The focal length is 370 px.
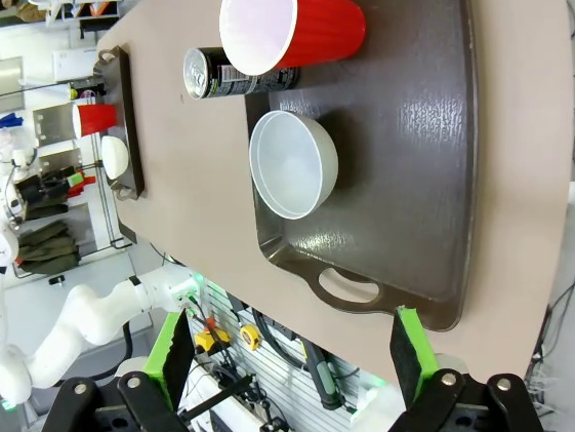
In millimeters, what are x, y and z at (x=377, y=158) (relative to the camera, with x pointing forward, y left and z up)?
(352, -88, 56)

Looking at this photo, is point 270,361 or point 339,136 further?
point 270,361

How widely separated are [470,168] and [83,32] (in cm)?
438.0

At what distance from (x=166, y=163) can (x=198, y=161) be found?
0.454ft

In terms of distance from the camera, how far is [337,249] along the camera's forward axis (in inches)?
16.79

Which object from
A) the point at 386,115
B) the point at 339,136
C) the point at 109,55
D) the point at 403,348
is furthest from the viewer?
the point at 109,55

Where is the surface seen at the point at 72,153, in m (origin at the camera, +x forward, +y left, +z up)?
(3.832, 2.530, 0.735)

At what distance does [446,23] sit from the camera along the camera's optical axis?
0.26 metres

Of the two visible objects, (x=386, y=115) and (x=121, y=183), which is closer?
(x=386, y=115)

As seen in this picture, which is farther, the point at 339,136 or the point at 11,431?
the point at 11,431

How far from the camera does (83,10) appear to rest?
106.48 inches

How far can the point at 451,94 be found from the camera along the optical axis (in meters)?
0.28

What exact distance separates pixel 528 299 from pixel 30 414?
476.1 centimetres

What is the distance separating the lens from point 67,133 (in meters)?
3.75

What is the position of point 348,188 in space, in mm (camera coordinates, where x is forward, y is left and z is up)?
(390, -65, 29)

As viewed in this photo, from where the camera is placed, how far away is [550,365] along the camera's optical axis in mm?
1033

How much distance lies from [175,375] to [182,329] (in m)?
0.02

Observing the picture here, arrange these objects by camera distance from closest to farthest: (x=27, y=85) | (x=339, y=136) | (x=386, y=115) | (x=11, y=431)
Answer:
(x=386, y=115) → (x=339, y=136) → (x=11, y=431) → (x=27, y=85)

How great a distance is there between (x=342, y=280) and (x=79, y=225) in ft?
14.98

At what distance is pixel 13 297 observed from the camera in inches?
137.21

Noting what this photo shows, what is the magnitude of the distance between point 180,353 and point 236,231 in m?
0.48

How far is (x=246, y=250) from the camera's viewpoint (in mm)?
585

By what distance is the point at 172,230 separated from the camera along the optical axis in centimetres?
79.6
